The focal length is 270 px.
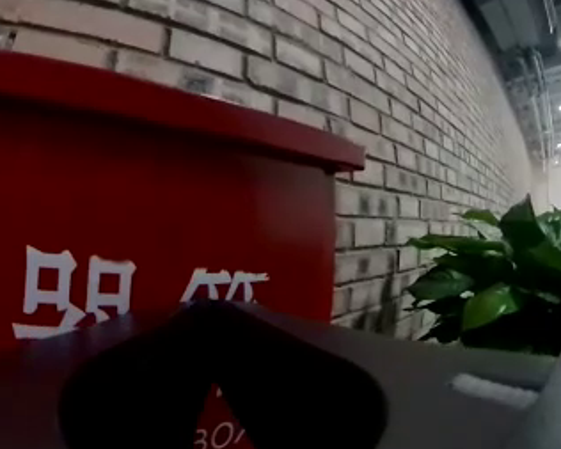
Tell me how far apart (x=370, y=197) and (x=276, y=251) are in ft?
1.491

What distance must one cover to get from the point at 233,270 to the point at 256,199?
0.113 feet

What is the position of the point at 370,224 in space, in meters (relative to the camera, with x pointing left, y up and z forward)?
(-0.178, -0.003, 0.546)

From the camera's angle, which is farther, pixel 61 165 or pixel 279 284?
pixel 279 284

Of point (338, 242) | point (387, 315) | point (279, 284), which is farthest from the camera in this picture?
point (387, 315)

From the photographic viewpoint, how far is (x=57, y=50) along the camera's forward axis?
0.607ft

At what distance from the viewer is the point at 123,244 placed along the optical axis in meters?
0.087

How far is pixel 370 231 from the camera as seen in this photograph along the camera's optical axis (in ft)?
1.796

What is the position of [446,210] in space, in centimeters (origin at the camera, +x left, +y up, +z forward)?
(-54.2, 2.9, 85.6)

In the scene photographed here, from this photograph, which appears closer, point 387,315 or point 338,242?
point 338,242

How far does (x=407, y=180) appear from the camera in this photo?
0.660 metres

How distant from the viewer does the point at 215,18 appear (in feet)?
1.023

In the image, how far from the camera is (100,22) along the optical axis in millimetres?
210

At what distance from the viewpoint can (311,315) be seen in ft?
0.509

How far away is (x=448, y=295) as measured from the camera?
0.419m

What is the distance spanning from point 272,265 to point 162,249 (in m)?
0.056

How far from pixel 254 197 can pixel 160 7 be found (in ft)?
1.091

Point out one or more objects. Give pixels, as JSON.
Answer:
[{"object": "green potted plant", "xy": [531, 268]}]
